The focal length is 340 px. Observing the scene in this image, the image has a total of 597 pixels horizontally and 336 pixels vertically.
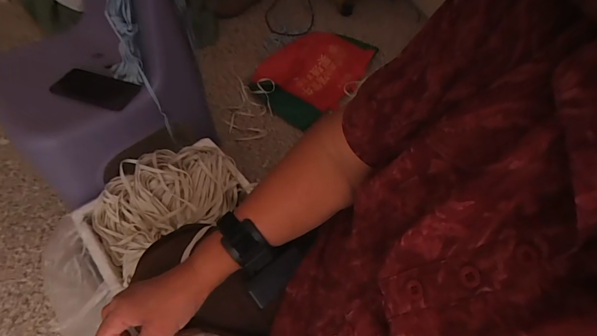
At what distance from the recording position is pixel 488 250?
0.20m

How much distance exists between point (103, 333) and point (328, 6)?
127.2cm

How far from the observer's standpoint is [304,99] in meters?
1.11

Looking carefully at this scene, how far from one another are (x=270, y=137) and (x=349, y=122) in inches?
28.77

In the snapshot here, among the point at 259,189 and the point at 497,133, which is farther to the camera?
the point at 259,189

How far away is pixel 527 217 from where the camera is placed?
187mm

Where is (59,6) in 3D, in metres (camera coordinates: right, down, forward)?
(-0.995, -0.672, 1.409)

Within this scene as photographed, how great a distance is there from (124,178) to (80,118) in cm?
15.4

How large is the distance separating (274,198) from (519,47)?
0.24 m

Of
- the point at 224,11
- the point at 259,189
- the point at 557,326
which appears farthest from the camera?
the point at 224,11

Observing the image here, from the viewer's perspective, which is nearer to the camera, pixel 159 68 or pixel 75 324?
pixel 75 324

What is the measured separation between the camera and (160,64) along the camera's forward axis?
792 millimetres

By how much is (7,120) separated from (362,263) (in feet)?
2.21

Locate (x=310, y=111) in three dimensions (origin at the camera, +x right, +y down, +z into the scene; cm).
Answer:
(3.8, -18.3, 109.0)

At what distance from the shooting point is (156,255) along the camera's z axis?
17.10 inches

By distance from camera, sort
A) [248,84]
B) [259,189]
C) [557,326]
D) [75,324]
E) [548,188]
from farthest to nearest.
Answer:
[248,84]
[75,324]
[259,189]
[548,188]
[557,326]

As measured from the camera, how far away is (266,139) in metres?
1.03

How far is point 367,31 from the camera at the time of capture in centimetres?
121.2

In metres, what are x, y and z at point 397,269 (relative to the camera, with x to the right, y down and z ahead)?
(0.069, 0.071, 0.236)

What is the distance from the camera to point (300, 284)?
0.38 meters

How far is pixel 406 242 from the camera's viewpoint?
8.92 inches

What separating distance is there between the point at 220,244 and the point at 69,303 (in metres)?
0.51
